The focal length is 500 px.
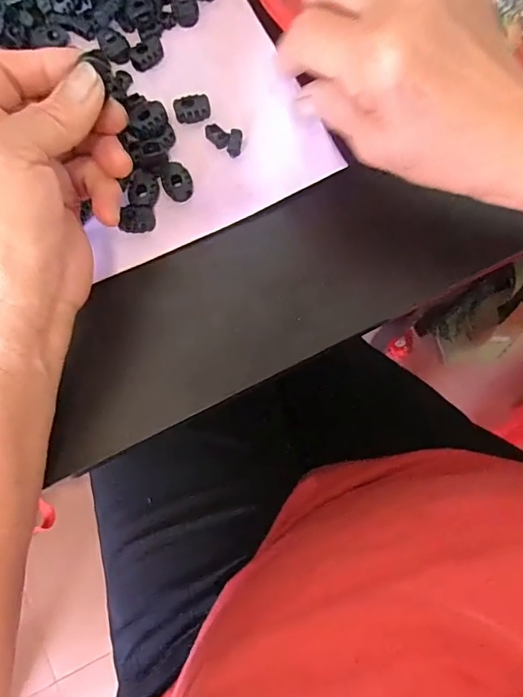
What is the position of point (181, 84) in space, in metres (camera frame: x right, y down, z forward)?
(-0.050, -0.166, 0.316)

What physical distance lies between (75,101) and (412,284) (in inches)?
7.66

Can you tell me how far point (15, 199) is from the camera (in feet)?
0.636

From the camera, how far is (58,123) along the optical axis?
0.699 feet

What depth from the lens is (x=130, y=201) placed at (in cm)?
29.2

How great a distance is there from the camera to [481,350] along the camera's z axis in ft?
3.189

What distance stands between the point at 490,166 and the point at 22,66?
21.0 cm

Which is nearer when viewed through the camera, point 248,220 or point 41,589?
point 248,220

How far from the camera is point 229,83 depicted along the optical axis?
0.313 metres

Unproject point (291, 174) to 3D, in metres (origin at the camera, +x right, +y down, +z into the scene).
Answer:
(0.018, -0.102, 0.296)

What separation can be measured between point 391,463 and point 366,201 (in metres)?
0.195

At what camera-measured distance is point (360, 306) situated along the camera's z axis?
0.293 meters

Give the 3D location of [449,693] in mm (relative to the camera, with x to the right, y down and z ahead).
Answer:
(66, 120, 176)

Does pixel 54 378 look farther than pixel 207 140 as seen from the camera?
No

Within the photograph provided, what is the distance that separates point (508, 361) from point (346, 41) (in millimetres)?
882

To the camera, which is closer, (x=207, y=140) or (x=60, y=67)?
(x=60, y=67)

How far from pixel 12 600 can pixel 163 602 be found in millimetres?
146

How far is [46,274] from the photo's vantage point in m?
0.210

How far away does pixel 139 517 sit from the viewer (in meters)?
0.362

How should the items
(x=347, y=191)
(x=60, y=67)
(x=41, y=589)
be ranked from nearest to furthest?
(x=60, y=67), (x=347, y=191), (x=41, y=589)

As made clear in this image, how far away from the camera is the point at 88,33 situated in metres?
0.324

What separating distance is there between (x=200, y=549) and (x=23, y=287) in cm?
24.8

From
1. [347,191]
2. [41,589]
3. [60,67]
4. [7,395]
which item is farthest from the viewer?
[41,589]
